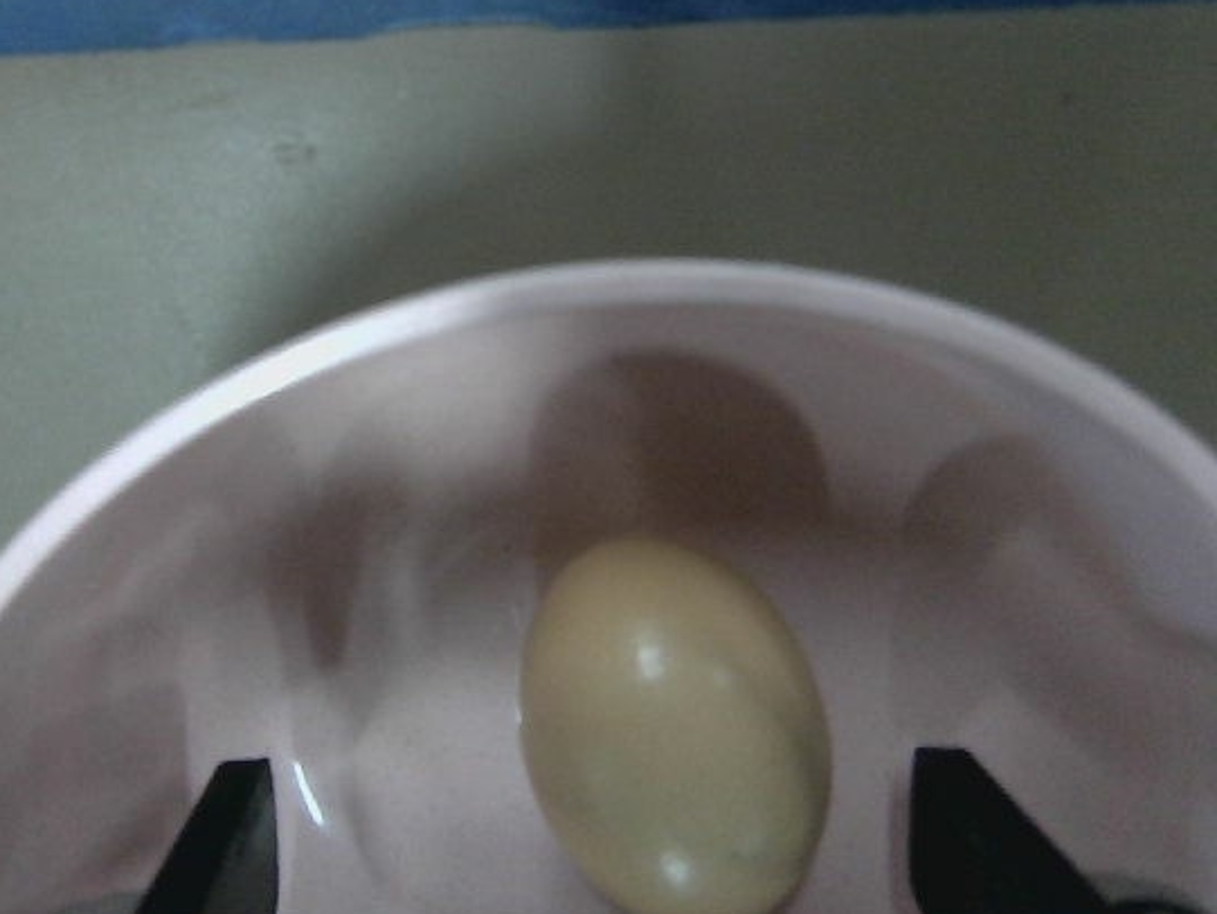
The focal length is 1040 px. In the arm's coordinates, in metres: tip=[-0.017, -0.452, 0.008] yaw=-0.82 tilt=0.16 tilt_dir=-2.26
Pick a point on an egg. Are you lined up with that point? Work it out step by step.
Egg: at (673, 726)
Going straight down, the gripper lands at: (584, 783)
Offset right in the image ≈ 0.011 m
Offset up in the image ≈ 0.020 m
Image right, in the arm's axes = (cos(yaw), sin(yaw)) = (cos(-0.82), sin(-0.82)) = (0.682, -0.731)
Image up, in the arm's axes = (-sin(yaw), cos(yaw)) = (0.731, 0.682)
Move = offset right × image right + offset up × image up = 0.011 × (0.682, -0.731) + 0.020 × (0.731, 0.682) = (0.022, 0.006) m
Goal = tip + move = (-0.017, -0.452) + (0.022, 0.006) = (0.005, -0.446) m
Length of the move = √(0.022² + 0.006²) = 0.023 m
Lined up (within 0.02 m)? 0.023 ≥ 0.02, so no
